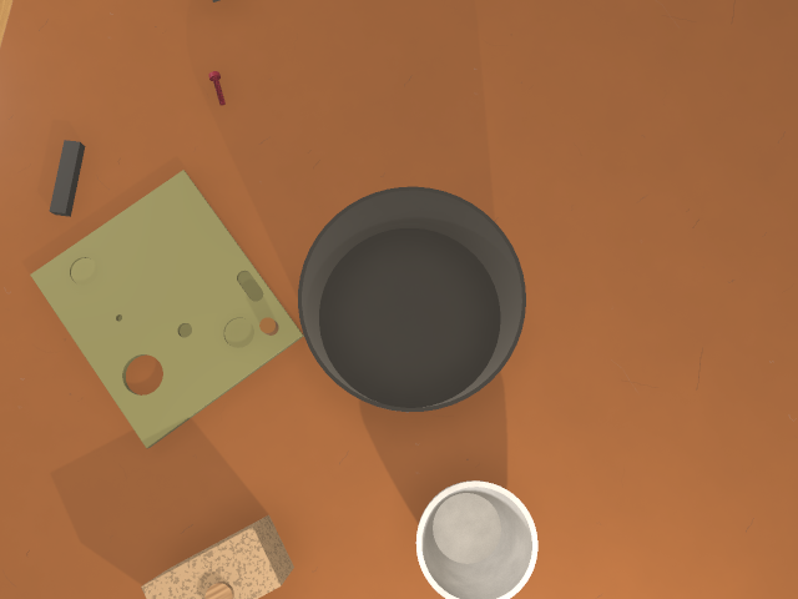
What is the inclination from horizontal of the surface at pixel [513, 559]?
Around 82°.
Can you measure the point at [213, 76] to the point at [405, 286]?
Around 289 mm.
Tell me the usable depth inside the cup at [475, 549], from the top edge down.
Around 89 mm.
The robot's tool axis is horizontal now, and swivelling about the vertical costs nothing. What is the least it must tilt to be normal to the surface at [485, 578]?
Around 9°.
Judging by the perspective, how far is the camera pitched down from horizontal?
Around 81°.
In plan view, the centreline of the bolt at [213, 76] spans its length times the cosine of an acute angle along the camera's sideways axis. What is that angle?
Around 73°.
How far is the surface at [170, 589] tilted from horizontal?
Around 0°.
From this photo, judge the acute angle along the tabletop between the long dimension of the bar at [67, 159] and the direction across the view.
Around 83°.
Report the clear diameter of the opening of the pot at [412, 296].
Around 178 mm.
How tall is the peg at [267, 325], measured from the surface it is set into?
Around 18 mm.
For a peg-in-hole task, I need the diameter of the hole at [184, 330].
Around 14 mm.
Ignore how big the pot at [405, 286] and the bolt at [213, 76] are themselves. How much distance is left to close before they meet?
Around 195 mm.
